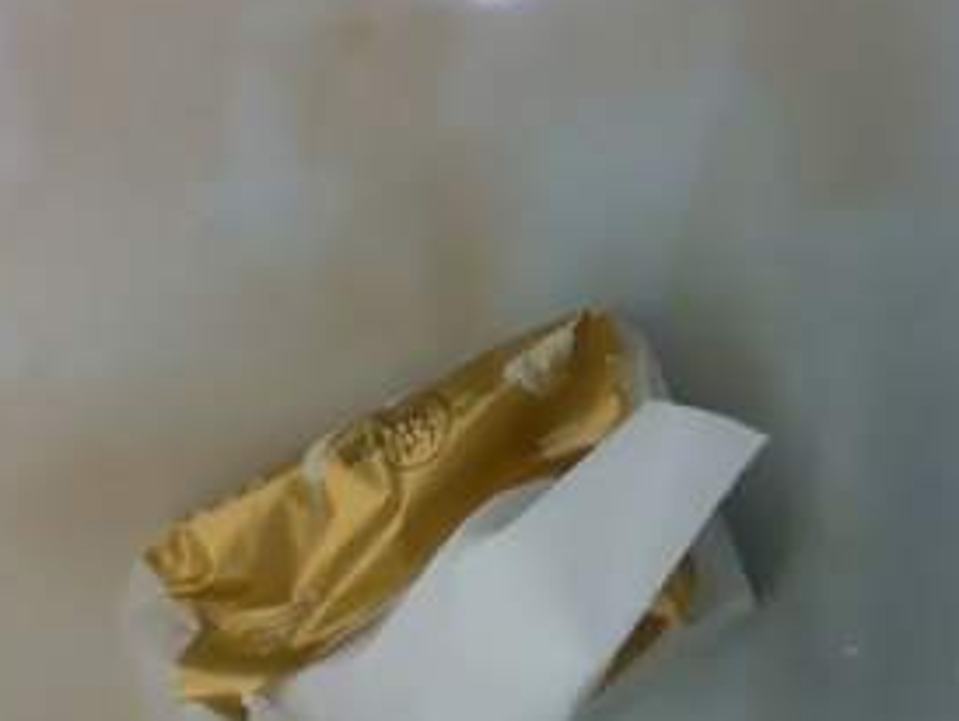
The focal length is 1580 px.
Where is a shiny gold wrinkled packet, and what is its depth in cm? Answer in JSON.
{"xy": [285, 565], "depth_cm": 40.4}
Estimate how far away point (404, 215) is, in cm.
42.6
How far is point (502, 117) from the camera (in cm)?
42.7
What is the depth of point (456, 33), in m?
0.427
